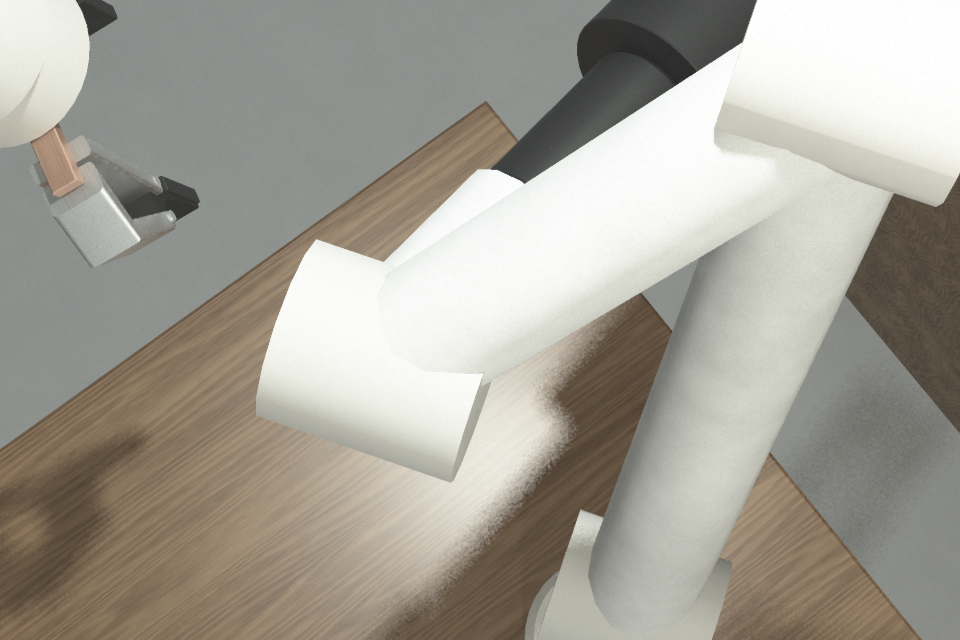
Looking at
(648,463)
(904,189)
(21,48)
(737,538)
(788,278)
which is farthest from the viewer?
(737,538)

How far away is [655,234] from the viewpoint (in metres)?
0.624

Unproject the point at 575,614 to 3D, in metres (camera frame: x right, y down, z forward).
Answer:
(0.038, 0.118, 0.872)

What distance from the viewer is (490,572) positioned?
3.491 ft

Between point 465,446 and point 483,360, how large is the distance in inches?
2.00

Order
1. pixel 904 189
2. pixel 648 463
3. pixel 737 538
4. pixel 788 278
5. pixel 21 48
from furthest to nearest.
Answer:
1. pixel 737 538
2. pixel 648 463
3. pixel 21 48
4. pixel 788 278
5. pixel 904 189

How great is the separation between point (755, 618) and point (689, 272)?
0.866 m

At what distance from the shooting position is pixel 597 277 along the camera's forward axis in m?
0.638

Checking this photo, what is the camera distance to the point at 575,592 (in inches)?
34.27

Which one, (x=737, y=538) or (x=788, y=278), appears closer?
(x=788, y=278)

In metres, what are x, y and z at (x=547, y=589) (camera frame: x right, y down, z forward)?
(0.032, 0.128, 1.029)

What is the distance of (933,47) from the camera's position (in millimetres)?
575

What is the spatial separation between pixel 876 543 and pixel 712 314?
1.203 meters

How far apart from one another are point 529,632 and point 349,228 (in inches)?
9.04

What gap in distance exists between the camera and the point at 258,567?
1063mm

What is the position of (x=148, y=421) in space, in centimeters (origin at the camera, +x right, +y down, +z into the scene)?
(-16.5, 5.1, 108.0)

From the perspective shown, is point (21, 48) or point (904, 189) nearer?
point (904, 189)

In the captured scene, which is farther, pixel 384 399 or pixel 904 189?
pixel 384 399

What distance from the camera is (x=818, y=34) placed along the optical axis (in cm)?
57.6

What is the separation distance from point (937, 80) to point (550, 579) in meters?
0.502

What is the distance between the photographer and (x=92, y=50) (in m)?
1.948

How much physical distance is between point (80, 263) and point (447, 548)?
91.0 centimetres

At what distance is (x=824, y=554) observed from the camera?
106.9cm
